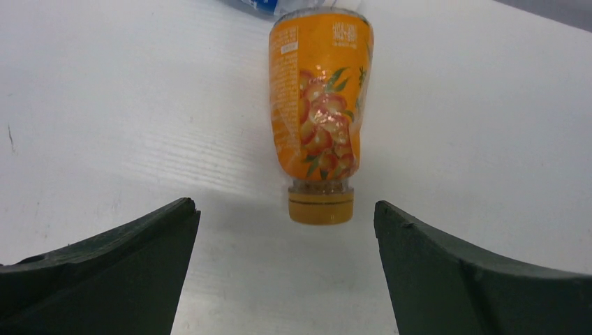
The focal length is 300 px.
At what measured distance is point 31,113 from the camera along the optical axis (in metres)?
0.193

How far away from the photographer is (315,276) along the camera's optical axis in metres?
0.210

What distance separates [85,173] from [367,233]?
7.64 inches

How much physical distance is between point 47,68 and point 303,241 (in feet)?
0.667

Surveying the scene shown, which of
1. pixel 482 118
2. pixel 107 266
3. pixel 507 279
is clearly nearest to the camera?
pixel 507 279

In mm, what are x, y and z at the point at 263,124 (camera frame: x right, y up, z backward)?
(-21, 32, -207)

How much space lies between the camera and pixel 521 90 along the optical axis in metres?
0.226

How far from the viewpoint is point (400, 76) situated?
21.7 centimetres

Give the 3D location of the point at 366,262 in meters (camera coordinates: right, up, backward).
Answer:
(0.051, -0.064, -0.213)

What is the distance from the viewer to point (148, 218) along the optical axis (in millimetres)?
112

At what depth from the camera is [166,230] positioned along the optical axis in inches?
4.48

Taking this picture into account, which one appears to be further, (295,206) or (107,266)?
(295,206)

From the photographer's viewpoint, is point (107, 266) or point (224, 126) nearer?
point (107, 266)

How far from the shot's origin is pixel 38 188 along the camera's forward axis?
19.3 centimetres

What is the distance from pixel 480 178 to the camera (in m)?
0.222

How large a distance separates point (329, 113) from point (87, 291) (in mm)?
119

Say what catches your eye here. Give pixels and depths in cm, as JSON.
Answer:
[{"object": "orange bottle", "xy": [320, 118], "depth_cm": 15.2}]

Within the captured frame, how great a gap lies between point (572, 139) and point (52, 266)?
0.317 meters
